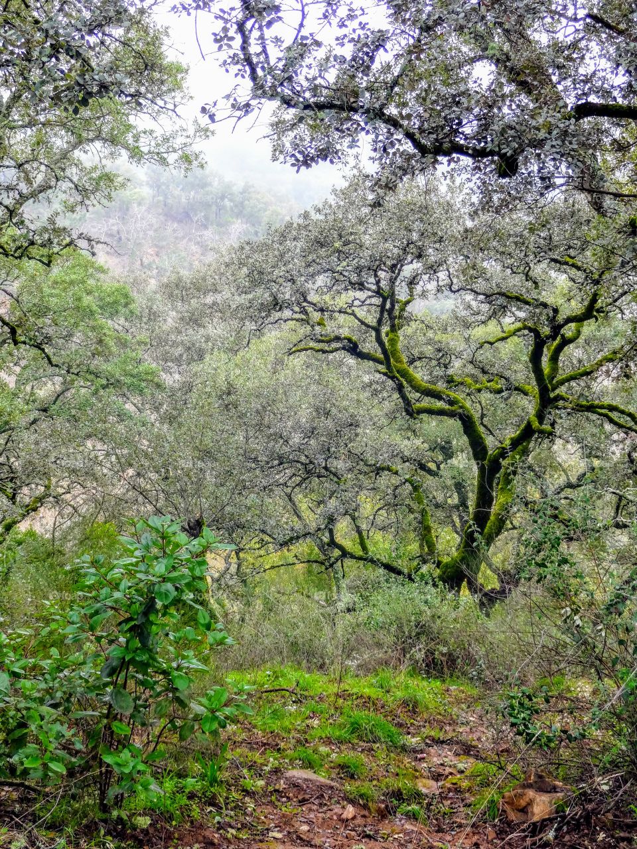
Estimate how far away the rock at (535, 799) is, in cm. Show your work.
Opposite edges: (509, 820), (556, 780)
Real size ~ 35.1 cm
Size in pixels = sqrt((556 - 509)**2 + (820 - 780)**2) = 62 px
Focal length ~ 530 px
Distance from the camera = focal length * real size / size in pixels = 530 * 35.1 / 62 = 300.0 cm
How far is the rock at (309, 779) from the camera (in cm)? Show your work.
Opposite edges: (282, 777), (335, 783)
Real size ~ 39.0 cm
Size in pixels = sqrt((335 - 282)**2 + (783 - 777)**2) = 53 px
Distance from the camera = focal length * real size / size in pixels = 530 * 39.0 / 53 = 390.0 cm
